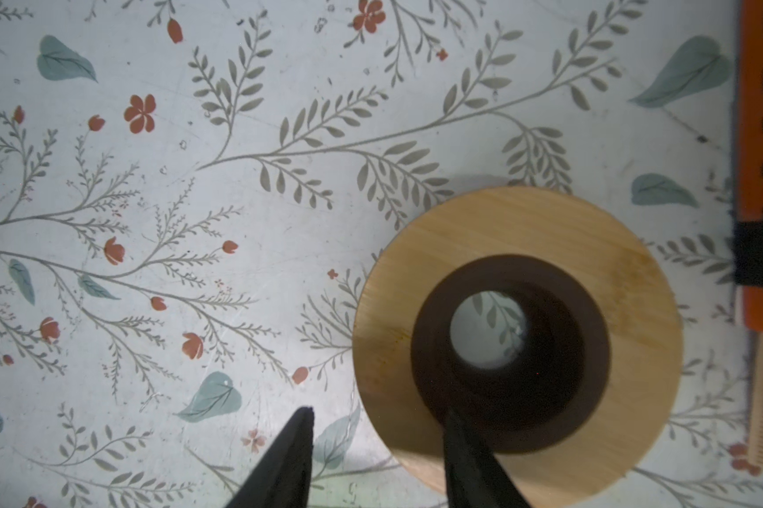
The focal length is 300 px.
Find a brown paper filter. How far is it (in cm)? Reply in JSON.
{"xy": [569, 412], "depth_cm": 9.3}
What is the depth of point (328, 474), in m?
0.13
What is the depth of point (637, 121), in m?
0.11
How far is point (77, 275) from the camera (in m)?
0.14
